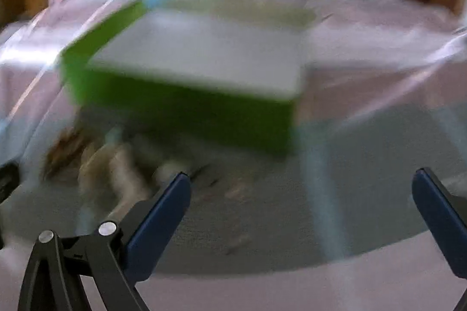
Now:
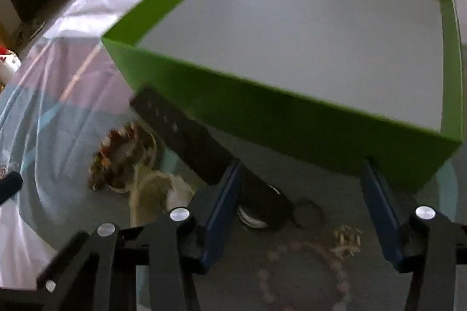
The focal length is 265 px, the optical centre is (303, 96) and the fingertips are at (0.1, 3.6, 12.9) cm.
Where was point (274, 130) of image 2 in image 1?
[184, 115]
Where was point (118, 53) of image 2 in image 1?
[66, 73]
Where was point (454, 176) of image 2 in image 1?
[323, 145]
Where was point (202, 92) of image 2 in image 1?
[134, 93]
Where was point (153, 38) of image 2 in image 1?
[95, 61]
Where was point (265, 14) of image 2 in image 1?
[174, 50]
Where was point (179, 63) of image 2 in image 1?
[119, 76]
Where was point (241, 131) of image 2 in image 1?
[161, 125]
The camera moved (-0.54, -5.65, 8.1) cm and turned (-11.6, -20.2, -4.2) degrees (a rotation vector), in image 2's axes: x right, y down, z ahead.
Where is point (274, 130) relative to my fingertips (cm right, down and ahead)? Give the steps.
Match in image 1: (184, 115)
Lens distortion: small
With the camera's turn undone = (184, 115) rotated by (11.6, 20.2, 4.2) degrees = (285, 56)
Shift in y = 56 - 130 = -74 px
Pixels from centre = 56 - 96 = -40 px
Depth = (focal length * move down - pixels from centre * move ahead) / shift = (265 * (-5.65) - (-40) * 8.1) / (-74) = (-1497.25 - (-324)) / (-74) = -1173.25 / (-74) = 15.9 cm
Right of the camera = (x - centre x) * depth / focal length = (274 - 303) * 15.9 / 265 = -1.7 cm
Down from the camera = (y - centre y) * depth / focal length = (130 - 96) * 15.9 / 265 = 2.0 cm
Offset = (right, down, depth) - fingertips = (-1.7, 2.0, 15.9) - (0.1, 3.6, 12.9) = (-1.8, -1.6, 3.0) cm
Between the fingers? no
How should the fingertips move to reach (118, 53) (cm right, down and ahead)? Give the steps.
Match in image 1: (66, 73)
Lens distortion: too large to triangulate
Estimated depth: about 17.7 cm
Right of the camera: about -15.1 cm
Down from the camera: about -3.5 cm
Offset = (right, down, depth) - fingertips = (-15.1, -3.5, 17.7) - (0.1, 3.6, 12.9) = (-15.2, -7.1, 4.8) cm
Between the fingers? no
